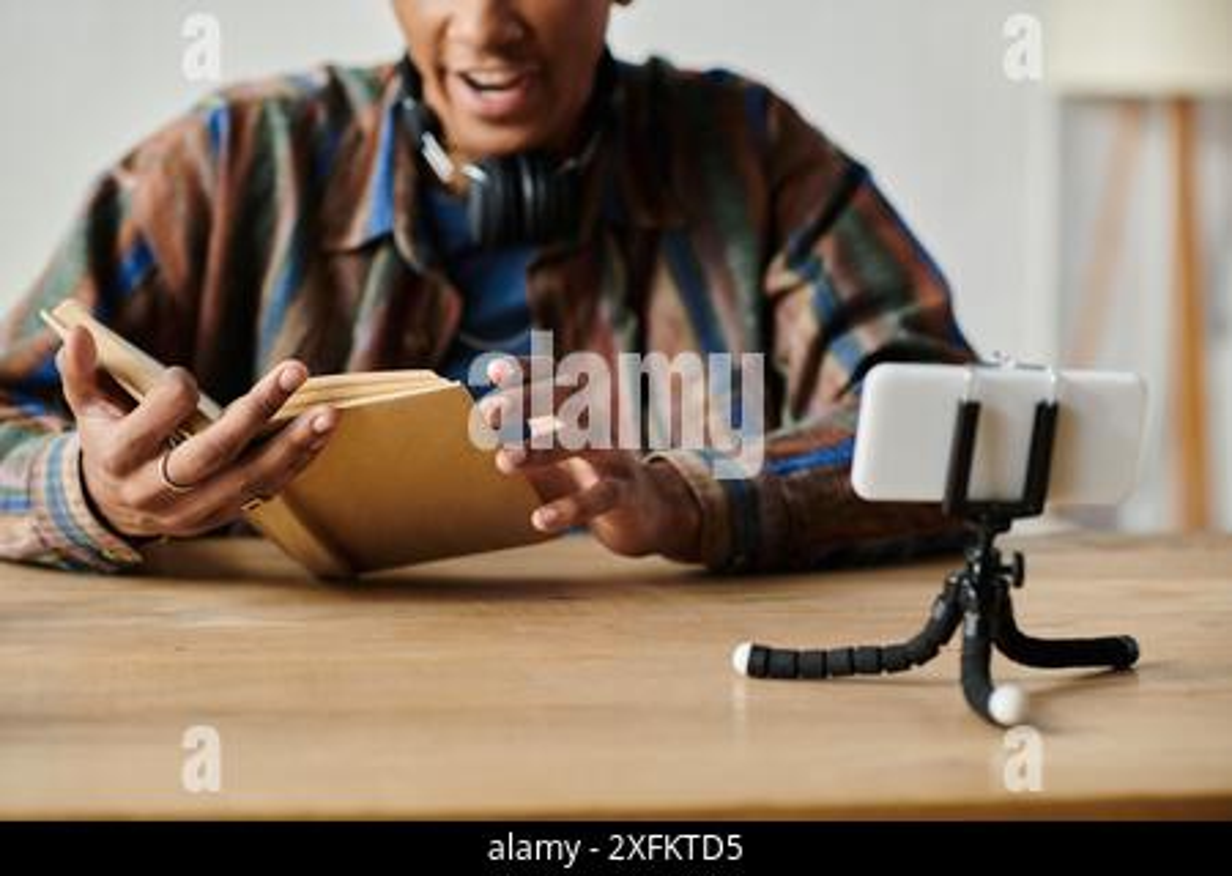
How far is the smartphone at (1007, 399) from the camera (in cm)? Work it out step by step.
Opposite edges: (856, 431), (1144, 438)
True span parallel to the image plane ≈ 15.7 cm
Apparent span = √((1144 − 856)² + (438 − 431)²) = 288 px
Focal length ≈ 1870 px
Depth = focal length × true span ÷ apparent span = 1870 × 15.7 ÷ 288 = 101.9 cm
